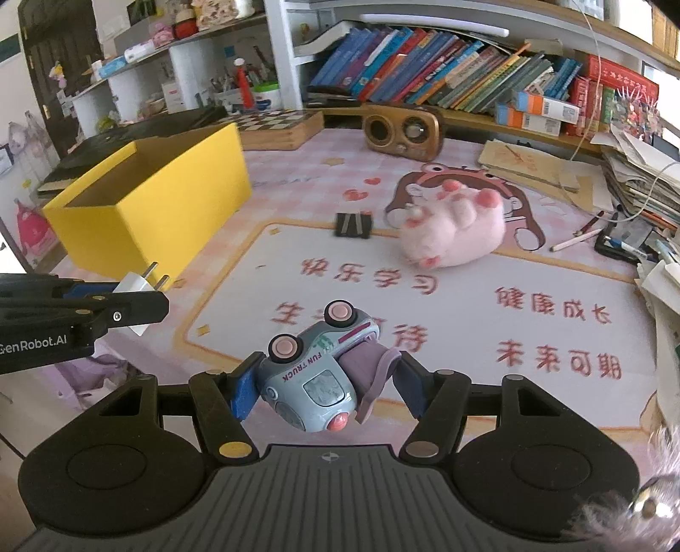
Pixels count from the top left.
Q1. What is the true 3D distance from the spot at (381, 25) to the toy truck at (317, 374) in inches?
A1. 29.6 in

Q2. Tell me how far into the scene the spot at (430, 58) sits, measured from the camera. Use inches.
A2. 21.1 in

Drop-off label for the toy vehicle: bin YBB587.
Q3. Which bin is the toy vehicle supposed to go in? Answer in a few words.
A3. Bin YBB587

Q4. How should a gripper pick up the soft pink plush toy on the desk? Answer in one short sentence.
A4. Close the jaws gently around its body so the soft plush is held without being squashed too hard.

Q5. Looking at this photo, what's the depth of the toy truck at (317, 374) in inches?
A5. 4.4 in

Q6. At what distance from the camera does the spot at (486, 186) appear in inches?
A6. 16.6 in

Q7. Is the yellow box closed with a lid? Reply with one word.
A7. No

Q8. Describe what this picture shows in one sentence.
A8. A black gripper holds a small toy vehicle above a cluttered desk with a pink plush toy, a yellow open box, a black binder clip and a row of books on a shelf.

